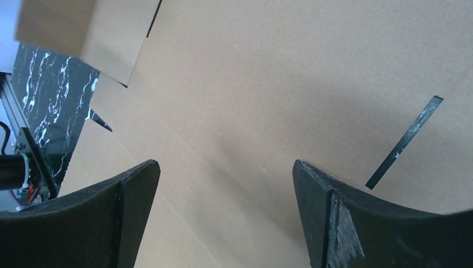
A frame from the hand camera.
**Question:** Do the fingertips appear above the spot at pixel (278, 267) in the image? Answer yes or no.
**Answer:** Yes.

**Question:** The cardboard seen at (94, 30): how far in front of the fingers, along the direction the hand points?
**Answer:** It's 20.4 centimeters.

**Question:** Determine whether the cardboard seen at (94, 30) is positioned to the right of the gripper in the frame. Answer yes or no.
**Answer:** No

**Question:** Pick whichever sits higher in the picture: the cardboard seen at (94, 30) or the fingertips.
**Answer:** The cardboard seen at (94, 30) is higher in the picture.

